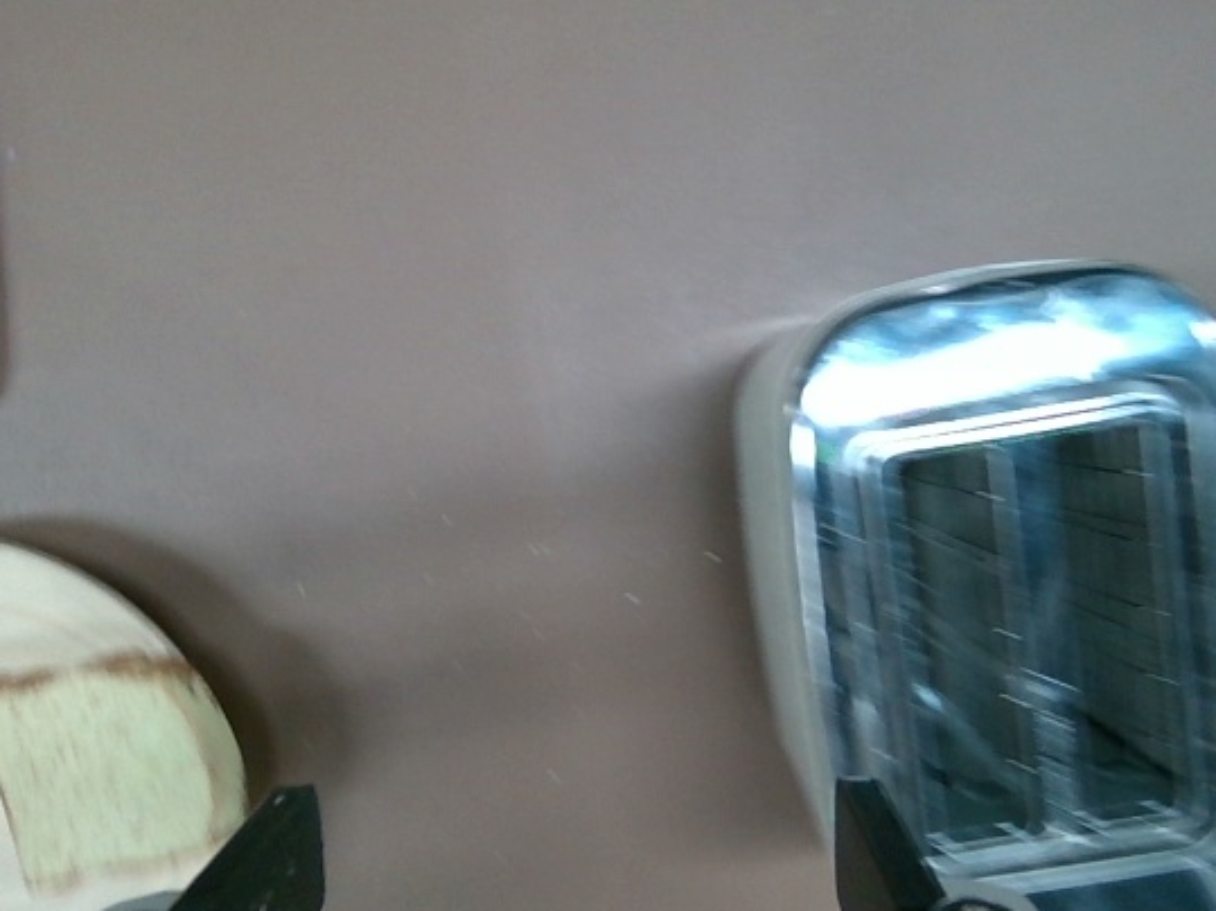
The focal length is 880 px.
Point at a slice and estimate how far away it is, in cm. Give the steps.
Location: (113, 756)
Edges: (88, 664), (135, 868)
Apparent span = √((135 - 88)² + (868 - 664)²) = 209 px
Physical span ≈ 11.6 cm
Depth = focal length × physical span / apparent span = 880 × 11.6 / 209 = 48.8 cm
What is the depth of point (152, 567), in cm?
47.4
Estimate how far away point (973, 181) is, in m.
0.454
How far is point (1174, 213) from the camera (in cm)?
45.4
